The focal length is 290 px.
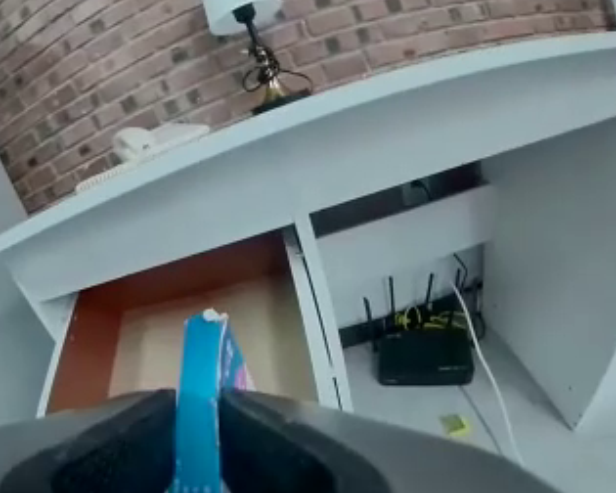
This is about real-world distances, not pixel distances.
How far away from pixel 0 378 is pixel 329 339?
68.7cm

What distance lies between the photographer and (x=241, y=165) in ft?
0.70

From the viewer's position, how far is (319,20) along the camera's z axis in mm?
640

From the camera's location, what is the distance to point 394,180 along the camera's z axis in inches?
9.99

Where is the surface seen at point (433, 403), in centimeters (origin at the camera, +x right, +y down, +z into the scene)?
(33.4, 38.2, 72.0)

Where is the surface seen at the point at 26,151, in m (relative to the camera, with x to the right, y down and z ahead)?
(-0.789, -0.295, 0.572)

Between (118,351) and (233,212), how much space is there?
11.14 inches

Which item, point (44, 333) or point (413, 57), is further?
point (413, 57)

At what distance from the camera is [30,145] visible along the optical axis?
57.0cm

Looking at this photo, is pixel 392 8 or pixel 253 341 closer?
pixel 253 341

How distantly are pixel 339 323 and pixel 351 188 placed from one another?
0.70 m

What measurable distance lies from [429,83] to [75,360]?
1.348 ft

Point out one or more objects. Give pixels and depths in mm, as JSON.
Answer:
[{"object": "drawer", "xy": [161, 339], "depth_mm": 349}, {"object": "router", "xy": [425, 349], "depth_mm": 842}, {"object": "packet", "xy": [202, 405], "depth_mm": 97}]

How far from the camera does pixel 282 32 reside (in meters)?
0.63

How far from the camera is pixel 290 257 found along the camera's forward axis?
11.16 inches

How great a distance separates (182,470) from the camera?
0.09m

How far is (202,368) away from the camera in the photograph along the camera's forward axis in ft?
0.34

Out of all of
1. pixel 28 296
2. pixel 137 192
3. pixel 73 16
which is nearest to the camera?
pixel 137 192
